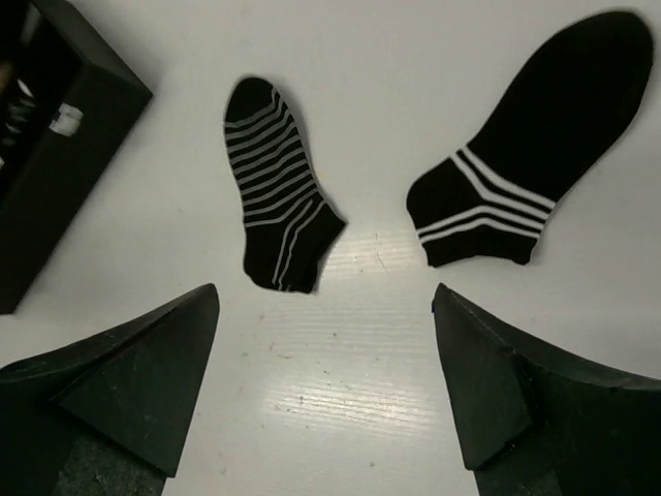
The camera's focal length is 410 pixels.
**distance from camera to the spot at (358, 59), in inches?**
Roughly 13.8 inches

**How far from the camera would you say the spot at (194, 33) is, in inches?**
Roughly 17.5 inches

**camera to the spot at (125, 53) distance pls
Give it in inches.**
Roughly 19.5 inches

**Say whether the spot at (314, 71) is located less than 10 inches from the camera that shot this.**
Nope

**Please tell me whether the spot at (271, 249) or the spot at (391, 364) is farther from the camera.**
The spot at (271, 249)

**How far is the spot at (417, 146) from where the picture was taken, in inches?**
Roughly 12.6 inches

